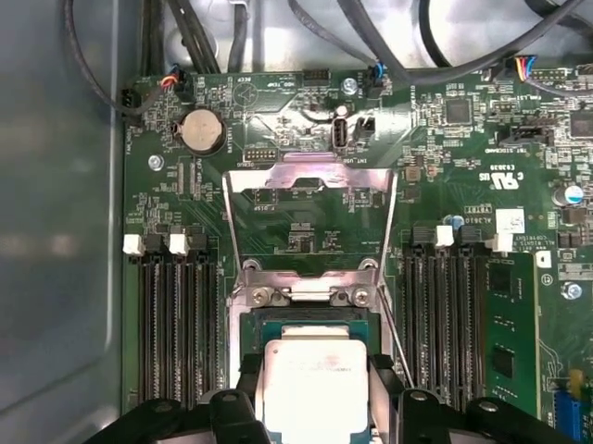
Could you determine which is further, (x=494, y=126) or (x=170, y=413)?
(x=494, y=126)

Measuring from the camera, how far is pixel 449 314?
0.545 feet

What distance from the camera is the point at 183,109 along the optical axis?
0.591ft

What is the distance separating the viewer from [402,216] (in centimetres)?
17.3

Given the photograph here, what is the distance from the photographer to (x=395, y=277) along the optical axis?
171mm

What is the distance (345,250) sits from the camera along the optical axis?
17.3cm

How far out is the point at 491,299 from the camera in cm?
15.7

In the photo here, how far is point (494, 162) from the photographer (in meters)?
0.17

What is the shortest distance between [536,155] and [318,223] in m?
0.11

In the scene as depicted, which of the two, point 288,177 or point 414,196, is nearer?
point 288,177

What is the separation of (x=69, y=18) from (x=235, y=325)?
14.3 cm

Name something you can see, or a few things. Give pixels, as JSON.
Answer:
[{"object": "cpu cover", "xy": [310, 175]}]

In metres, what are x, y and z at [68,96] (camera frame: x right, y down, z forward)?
(-0.088, -0.051, 0.142)

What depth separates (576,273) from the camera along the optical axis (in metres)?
0.17

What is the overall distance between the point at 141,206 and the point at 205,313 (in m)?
0.06

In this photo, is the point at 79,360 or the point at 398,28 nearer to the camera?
the point at 79,360

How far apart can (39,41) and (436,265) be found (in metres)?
0.18

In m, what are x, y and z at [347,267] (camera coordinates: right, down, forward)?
(0.025, 0.020, 0.173)
